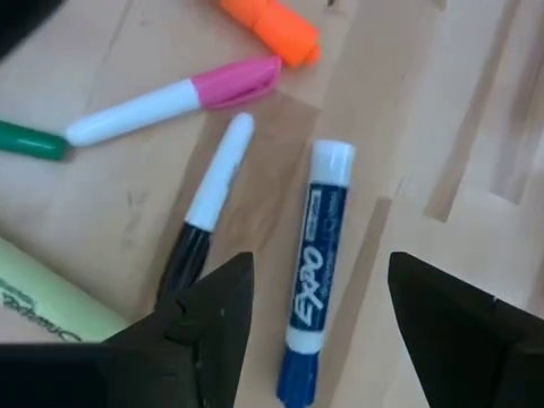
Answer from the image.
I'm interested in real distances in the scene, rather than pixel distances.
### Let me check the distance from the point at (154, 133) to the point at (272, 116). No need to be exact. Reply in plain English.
I'd say 0.05 m.

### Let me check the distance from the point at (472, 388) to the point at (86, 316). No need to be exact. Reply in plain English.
I'd say 0.13 m.

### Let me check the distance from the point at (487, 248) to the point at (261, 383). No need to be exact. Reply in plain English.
I'd say 0.14 m.

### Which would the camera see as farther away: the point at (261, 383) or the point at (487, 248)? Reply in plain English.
The point at (487, 248) is deeper.

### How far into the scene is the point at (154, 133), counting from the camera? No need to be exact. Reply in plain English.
It's roughly 0.15 m from the lens.

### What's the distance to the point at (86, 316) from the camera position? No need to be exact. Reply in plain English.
The point at (86, 316) sits about 0.14 m away.

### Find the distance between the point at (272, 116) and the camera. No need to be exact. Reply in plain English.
0.16 m from the camera.

